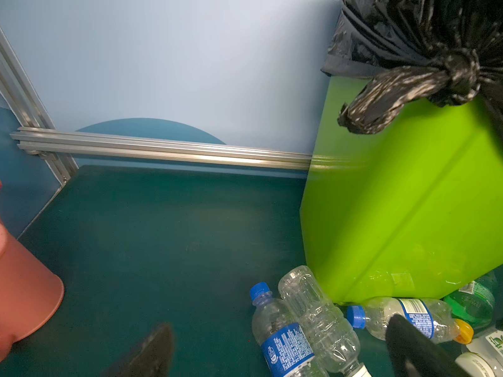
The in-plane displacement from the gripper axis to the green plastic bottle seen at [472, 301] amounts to 12.5 inches to the right and 7.5 inches down.
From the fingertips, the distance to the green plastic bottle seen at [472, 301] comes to 16.1 inches.
